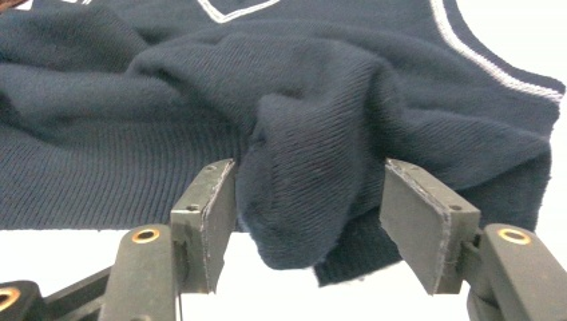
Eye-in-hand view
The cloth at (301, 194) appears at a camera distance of 12.1 cm.
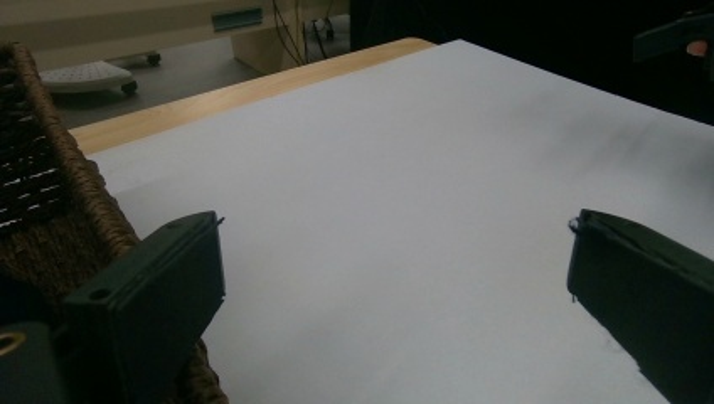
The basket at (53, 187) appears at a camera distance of 25.6 cm.
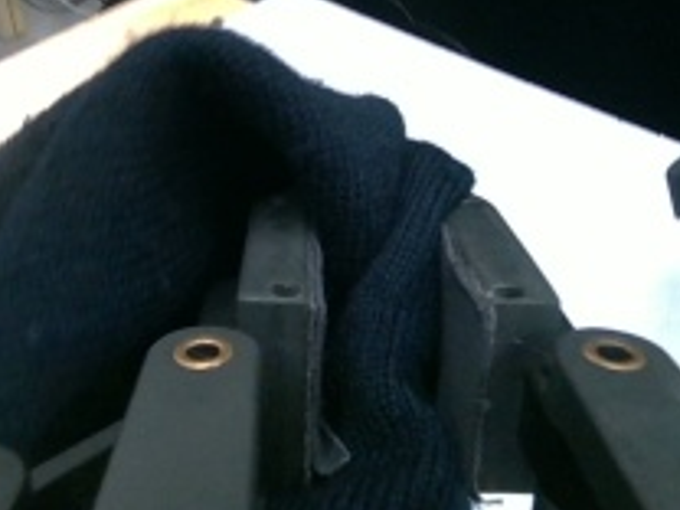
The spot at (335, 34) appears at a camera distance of 46.5 cm.
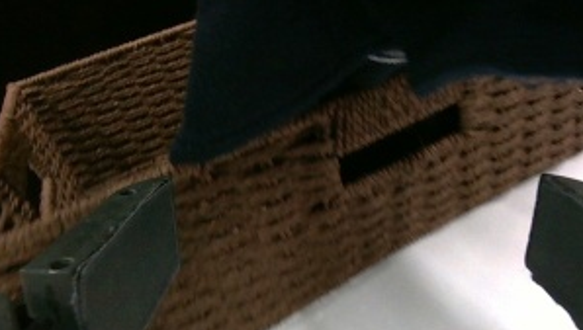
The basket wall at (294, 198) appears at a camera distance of 20.5 cm.
